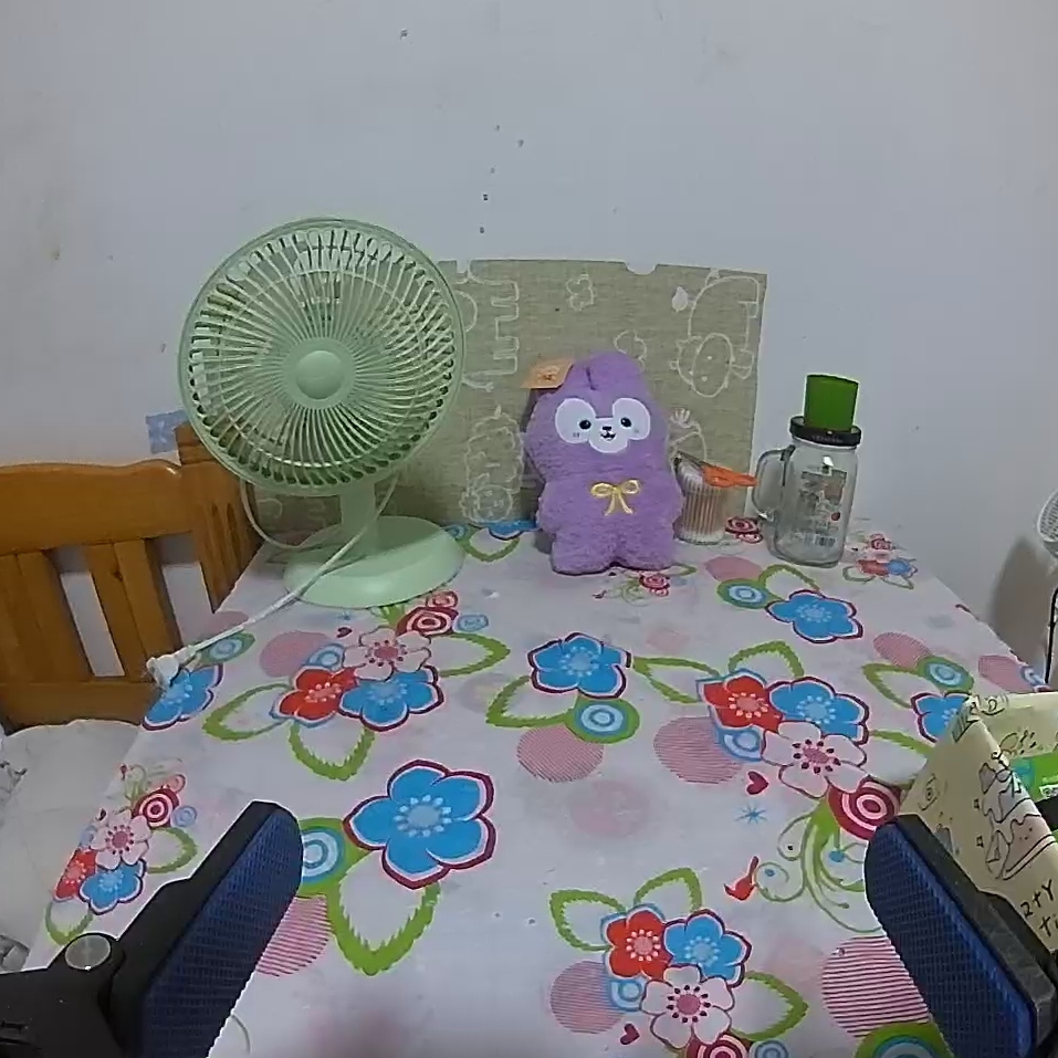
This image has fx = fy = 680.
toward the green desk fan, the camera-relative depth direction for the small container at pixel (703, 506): closer
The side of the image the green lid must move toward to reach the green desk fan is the left.
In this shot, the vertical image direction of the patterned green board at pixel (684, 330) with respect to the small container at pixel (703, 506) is up.
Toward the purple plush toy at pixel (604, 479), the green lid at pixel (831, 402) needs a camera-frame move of 21.4 centimetres to the left, 7.6 centimetres down and 2.0 centimetres forward.
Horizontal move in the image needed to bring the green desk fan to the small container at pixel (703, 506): right.
